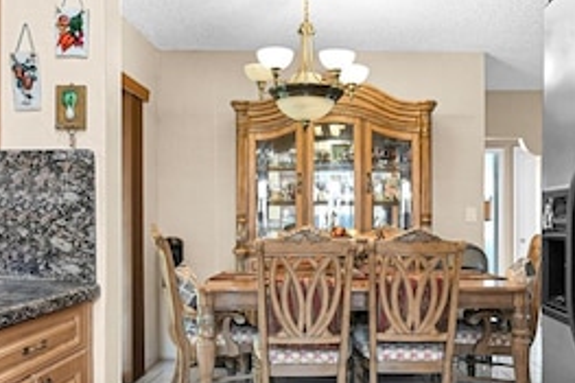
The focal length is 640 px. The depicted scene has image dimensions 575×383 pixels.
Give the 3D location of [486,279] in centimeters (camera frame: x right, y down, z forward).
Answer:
(120, 53, 374)

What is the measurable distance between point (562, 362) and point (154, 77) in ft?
13.4

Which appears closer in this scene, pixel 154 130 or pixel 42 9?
pixel 42 9

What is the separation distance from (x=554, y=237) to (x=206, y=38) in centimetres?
374

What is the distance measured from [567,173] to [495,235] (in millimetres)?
5613

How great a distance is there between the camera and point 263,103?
4.88 m

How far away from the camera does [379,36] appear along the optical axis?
4.74 m

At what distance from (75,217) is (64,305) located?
36cm

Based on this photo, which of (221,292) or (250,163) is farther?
(250,163)

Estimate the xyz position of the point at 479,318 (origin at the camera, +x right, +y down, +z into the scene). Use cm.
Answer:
(113, 75, 366)

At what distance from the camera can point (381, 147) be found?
495 cm

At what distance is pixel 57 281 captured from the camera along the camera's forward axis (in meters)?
2.07

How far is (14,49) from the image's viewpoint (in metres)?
2.16

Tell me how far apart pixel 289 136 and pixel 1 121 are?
2.93 m

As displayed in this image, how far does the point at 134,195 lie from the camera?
4.56 meters

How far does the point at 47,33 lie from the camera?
7.05ft

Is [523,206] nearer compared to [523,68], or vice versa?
[523,68]

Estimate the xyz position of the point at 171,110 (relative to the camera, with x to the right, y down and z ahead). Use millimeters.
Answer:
(-886, -620, 5175)

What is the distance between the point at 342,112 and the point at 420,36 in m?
0.79

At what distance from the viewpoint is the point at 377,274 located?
321cm

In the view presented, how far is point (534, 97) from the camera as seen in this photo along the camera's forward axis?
6400mm

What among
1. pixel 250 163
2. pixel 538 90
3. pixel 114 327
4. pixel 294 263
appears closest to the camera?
pixel 114 327

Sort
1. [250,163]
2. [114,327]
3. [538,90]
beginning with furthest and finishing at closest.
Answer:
[538,90] → [250,163] → [114,327]
